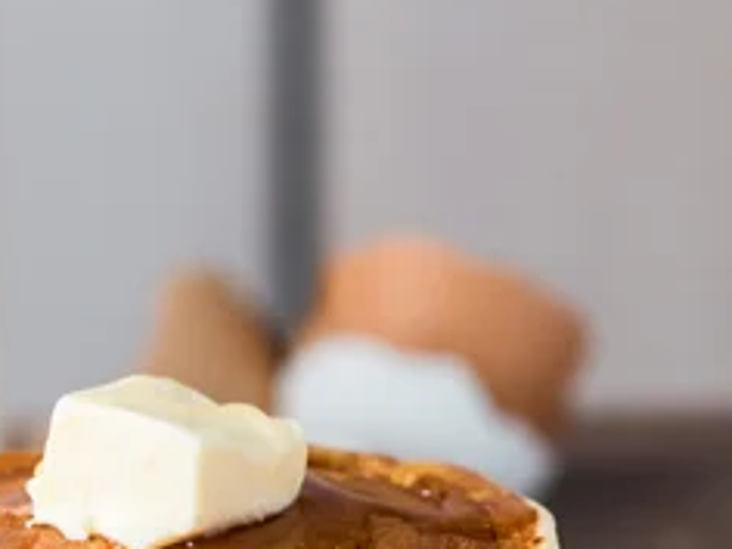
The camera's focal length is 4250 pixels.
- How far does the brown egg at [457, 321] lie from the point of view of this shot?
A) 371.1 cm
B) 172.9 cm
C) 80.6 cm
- C)
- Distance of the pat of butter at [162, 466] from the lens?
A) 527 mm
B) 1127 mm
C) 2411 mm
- A)
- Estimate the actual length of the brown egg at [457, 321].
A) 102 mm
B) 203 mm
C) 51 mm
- C)
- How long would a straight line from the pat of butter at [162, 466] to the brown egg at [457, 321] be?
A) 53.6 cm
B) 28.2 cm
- B)
